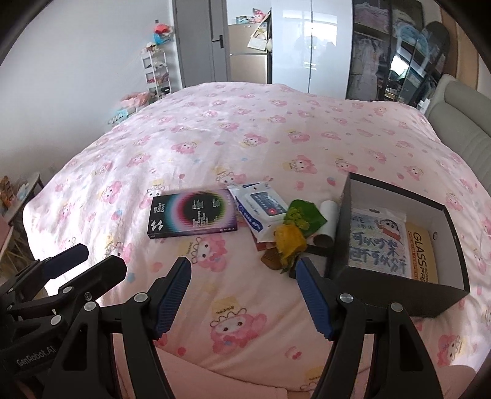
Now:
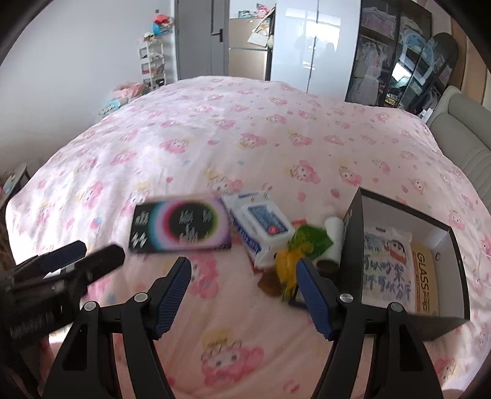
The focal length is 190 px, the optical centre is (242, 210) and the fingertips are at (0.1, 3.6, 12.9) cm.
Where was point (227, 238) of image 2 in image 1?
[234, 221]
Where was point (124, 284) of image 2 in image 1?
[143, 263]
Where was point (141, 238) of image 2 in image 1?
[158, 224]
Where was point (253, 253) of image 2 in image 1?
[256, 231]
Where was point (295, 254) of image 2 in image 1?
[290, 228]
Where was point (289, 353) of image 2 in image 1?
[290, 319]
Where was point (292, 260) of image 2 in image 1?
[288, 233]
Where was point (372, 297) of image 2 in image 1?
[366, 269]
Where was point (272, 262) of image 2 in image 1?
[273, 239]
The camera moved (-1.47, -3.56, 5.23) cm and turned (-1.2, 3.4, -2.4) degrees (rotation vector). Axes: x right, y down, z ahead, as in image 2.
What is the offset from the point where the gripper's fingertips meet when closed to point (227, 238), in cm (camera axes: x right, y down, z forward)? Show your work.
In image 1: (234, 221)
Lens distortion: small
Corrected for the turn = (234, 221) rotated by (1.2, -3.4, 2.4) degrees = (222, 216)
Disparity in y = 216 - 238 = -22 px
Pixels from centre = 216 - 210 = 6 px
Depth = (focal length * move down - pixels from centre * move ahead) / disparity = (190 * (-3.56) - 6 * 5.23) / (-22) = (-676.4 - 31.38) / (-22) = -707.78 / (-22) = 32.2 cm
Right of the camera = (x - centre x) * depth / focal length = (227 - 242) * 32.2 / 190 = -2.5 cm
Down from the camera = (y - centre y) * depth / focal length = (238 - 210) * 32.2 / 190 = 4.7 cm
From the fingertips = (right, down, depth) - fingertips = (-2.5, 4.7, 32.2) - (0.1, 3.6, 12.9) = (-2.6, 1.1, 19.3) cm
Would closing now pinch that exact spot? no
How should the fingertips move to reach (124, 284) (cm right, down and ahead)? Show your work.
In image 1: (143, 263)
Lens distortion: too large to triangulate
Depth: about 24.8 cm
Right of the camera: about -19.4 cm
Down from the camera: about 12.1 cm
From the fingertips = (right, down, depth) - fingertips = (-19.4, 12.1, 24.8) - (0.1, 3.6, 12.9) = (-19.5, 8.5, 11.9) cm
Would closing now pinch that exact spot? no
